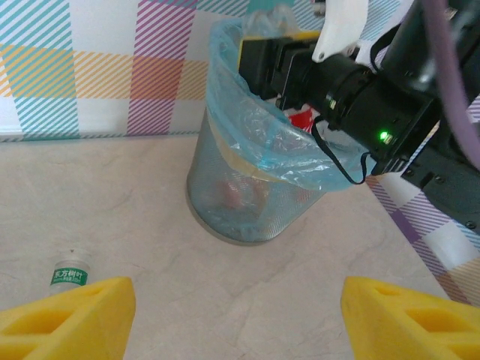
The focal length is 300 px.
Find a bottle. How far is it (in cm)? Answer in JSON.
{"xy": [72, 266], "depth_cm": 36.5}
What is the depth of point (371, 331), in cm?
7.5
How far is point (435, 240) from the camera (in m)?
0.70
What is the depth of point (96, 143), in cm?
54.9
